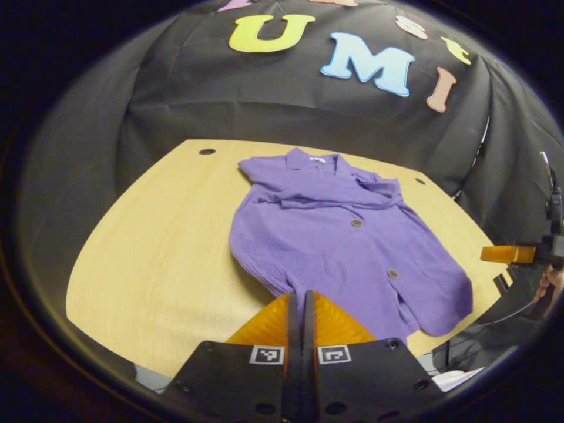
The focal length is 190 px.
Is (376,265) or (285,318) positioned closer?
(285,318)

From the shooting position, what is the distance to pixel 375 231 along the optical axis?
350 mm

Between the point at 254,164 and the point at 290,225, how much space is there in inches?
9.68

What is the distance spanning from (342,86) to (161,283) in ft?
2.890

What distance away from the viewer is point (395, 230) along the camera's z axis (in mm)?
361

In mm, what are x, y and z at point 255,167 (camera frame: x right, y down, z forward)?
(-70, -131, 474)

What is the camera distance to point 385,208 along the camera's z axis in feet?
1.382

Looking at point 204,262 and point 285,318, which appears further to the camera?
point 204,262

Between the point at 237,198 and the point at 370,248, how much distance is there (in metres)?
0.298

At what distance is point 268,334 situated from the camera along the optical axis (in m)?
0.082

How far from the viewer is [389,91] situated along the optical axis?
0.556 m

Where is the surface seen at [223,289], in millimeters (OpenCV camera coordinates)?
(-83, 121, 229)

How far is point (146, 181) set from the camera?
43.0 cm

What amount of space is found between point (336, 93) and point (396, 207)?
1.853ft

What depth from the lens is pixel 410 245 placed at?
1.062 ft

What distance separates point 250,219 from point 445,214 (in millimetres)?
641

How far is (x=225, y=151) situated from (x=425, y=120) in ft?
3.066

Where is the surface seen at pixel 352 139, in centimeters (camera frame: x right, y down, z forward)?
(30.1, -36.3, 72.9)

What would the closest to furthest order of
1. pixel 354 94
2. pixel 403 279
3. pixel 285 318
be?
pixel 285 318 → pixel 403 279 → pixel 354 94

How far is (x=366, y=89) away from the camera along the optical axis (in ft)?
1.869

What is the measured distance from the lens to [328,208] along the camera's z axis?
0.391m

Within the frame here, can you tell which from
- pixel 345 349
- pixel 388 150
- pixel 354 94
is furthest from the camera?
pixel 388 150

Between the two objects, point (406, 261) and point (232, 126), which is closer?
point (406, 261)
